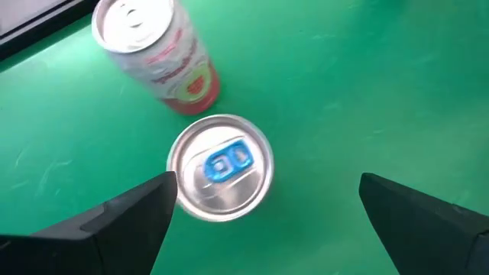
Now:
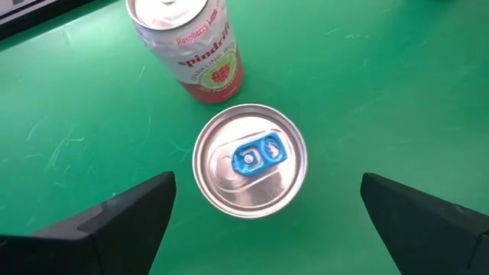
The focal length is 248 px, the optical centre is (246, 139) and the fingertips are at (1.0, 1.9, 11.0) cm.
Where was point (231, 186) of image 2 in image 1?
[205, 192]
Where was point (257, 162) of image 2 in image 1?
[227, 169]
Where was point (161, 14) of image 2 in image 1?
[129, 38]
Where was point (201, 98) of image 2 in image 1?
[180, 111]
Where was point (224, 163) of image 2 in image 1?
[197, 173]
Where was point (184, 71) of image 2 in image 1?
[158, 88]
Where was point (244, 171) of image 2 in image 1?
[215, 178]
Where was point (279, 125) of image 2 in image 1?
[243, 132]
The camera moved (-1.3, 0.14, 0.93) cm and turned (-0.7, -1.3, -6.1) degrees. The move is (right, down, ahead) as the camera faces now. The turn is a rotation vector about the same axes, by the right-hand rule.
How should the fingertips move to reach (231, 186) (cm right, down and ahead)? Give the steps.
In image 1: (205, 192)
Lens distortion: small
Without the rotation = (205, 192) rotated by (0.7, 1.3, 6.1) degrees = (206, 184)
Shift in x = 206 − 231 = -25 px
Pixels from centre = 206 − 246 = -40 px
Depth = (focal length × move right − pixels from centre × move ahead) ÷ shift = (248 × (-1.3) − (-40) × 0.93) ÷ (-25) = (-322.4 − (-37.2)) ÷ (-25) = -285.2 ÷ (-25) = 11.4 cm
Right of the camera = (x − centre x) × depth ÷ focal length = (231 − 246) × 11.4 ÷ 248 = -0.7 cm
Down from the camera = (y − centre y) × depth ÷ focal length = (186 − 139) × 11.4 ÷ 248 = 2.2 cm
From the fingertips = (right, down, depth) − fingertips = (-0.7, 2.2, 11.4) − (1.0, 1.9, 11.0) = (-1.7, 0.3, 0.4) cm
Between the fingers? yes
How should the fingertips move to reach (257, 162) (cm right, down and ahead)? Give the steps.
In image 1: (227, 169)
Lens distortion: small
Without the rotation = (227, 169) rotated by (0.7, 1.3, 6.1) degrees = (230, 164)
Shift in x = 230 − 257 = -27 px
Pixels from centre = 230 − 246 = -16 px
Depth = (focal length × move right − pixels from centre × move ahead) ÷ shift = (248 × (-1.3) − (-16) × 0.93) ÷ (-27) = (-322.4 − (-14.88)) ÷ (-27) = -307.52 ÷ (-27) = 11.4 cm
Right of the camera = (x − centre x) × depth ÷ focal length = (257 − 246) × 11.4 ÷ 248 = 0.5 cm
Down from the camera = (y − centre y) × depth ÷ focal length = (162 − 139) × 11.4 ÷ 248 = 1.1 cm
From the fingertips = (right, down, depth) − fingertips = (0.5, 1.1, 11.4) − (1.0, 1.9, 11.0) = (-0.5, -0.8, 0.4) cm
Between the fingers? maybe
